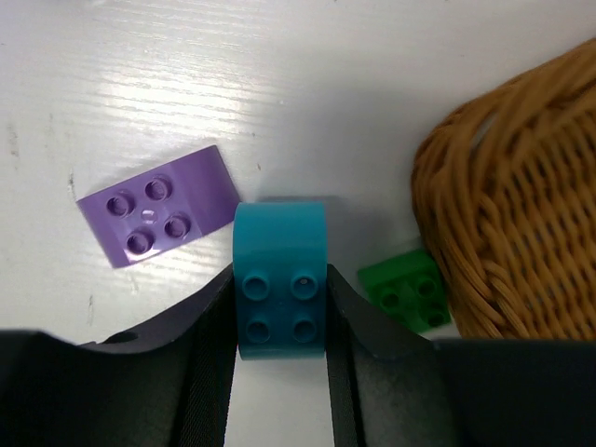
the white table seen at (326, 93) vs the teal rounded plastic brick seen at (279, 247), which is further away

The white table.

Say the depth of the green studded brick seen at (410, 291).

0.151 m.

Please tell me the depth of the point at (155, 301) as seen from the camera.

0.168 m.

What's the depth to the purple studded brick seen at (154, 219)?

0.139 m.

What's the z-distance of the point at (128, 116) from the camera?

0.147 m.

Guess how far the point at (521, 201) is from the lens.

0.150 m.

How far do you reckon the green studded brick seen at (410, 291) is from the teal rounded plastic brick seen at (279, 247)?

0.063 m.

